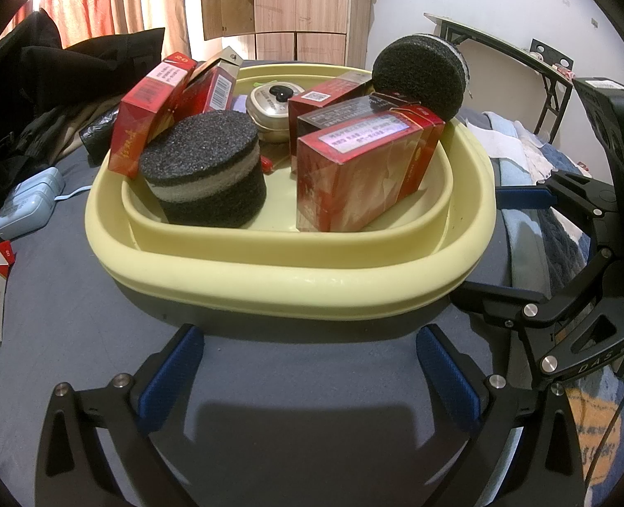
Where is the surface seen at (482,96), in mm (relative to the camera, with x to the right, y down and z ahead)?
(1273, -1170, 1277)

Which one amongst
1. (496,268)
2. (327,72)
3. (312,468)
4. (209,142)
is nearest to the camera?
(312,468)

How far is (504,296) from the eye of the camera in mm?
101

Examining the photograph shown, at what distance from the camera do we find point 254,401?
0.341ft

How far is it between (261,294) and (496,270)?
174mm

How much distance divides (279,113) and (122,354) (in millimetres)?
185

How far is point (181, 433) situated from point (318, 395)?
7.3 centimetres

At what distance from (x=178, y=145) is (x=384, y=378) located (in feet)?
0.535

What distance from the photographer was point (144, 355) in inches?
4.31

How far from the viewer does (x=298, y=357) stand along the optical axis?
0.386 ft

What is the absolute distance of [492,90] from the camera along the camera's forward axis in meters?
1.190

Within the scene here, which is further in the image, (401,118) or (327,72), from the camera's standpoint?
(327,72)

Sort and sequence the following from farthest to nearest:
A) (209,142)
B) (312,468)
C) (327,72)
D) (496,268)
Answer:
(327,72), (496,268), (209,142), (312,468)

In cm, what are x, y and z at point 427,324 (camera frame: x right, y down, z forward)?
(6.7, 4.1, 13.1)

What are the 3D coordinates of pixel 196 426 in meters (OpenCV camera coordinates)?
(-0.057, 0.085, 0.093)

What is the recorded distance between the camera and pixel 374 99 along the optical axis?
0.420 feet

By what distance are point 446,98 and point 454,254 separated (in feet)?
0.366

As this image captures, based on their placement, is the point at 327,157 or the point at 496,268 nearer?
the point at 327,157

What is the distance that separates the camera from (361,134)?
104 millimetres

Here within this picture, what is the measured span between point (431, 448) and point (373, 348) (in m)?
0.066

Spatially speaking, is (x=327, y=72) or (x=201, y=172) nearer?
(x=201, y=172)

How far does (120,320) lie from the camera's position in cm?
11.8

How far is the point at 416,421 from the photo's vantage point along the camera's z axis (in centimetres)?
9.8
